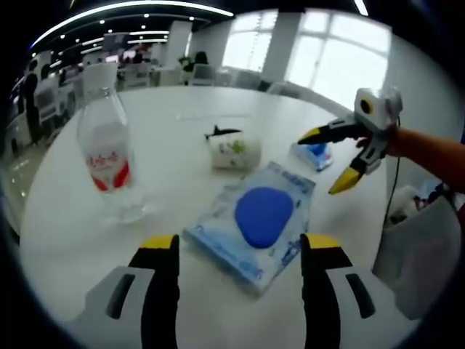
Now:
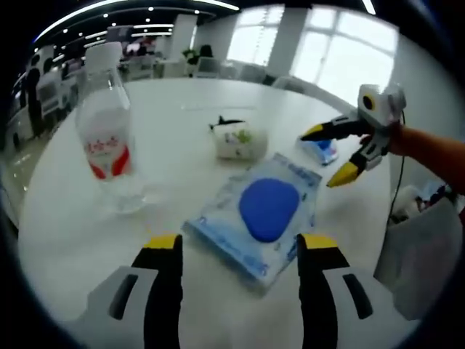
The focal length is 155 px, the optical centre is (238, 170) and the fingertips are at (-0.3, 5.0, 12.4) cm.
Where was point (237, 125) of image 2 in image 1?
[231, 135]
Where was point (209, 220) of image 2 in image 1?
[206, 228]
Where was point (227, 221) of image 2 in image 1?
[222, 229]
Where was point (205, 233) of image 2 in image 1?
[203, 240]
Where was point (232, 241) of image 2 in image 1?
[228, 247]
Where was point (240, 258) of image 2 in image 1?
[236, 264]
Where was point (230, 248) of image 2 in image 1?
[226, 254]
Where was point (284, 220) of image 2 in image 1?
[278, 227]
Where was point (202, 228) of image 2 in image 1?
[199, 236]
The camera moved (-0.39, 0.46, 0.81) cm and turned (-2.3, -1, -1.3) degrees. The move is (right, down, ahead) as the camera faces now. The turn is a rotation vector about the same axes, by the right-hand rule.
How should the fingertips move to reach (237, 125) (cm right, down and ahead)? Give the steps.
Same point in image 1: (231, 135)
Lens distortion: small
Corrected for the turn = (231, 135) rotated by (2.3, 1, 1.3) degrees = (235, 128)
Parallax in y = 128 - 125 = 3 px, too small to triangulate
Estimated depth ≈ 24.6 cm
Right of the camera ≈ -0.1 cm
Down from the camera ≈ -7.4 cm
Offset = (right, down, depth) - fingertips = (-0.1, -7.4, 24.6) - (-0.3, 5.0, 12.4) = (0.2, -12.4, 12.2) cm
Would closing now pinch that exact spot? no
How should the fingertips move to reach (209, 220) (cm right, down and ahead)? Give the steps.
Same point in image 1: (206, 228)
Lens distortion: small
Corrected for the turn = (206, 228) rotated by (2.3, 1, 1.3) degrees = (208, 220)
Parallax in x = 208 - 209 = -1 px, too small to triangulate
Estimated depth ≈ 15.6 cm
Right of the camera ≈ -3.1 cm
Down from the camera ≈ 5.3 cm
Offset = (right, down, depth) - fingertips = (-3.1, 5.3, 15.6) - (-0.3, 5.0, 12.4) = (-2.8, 0.3, 3.2) cm
Would closing now pinch that exact spot? no
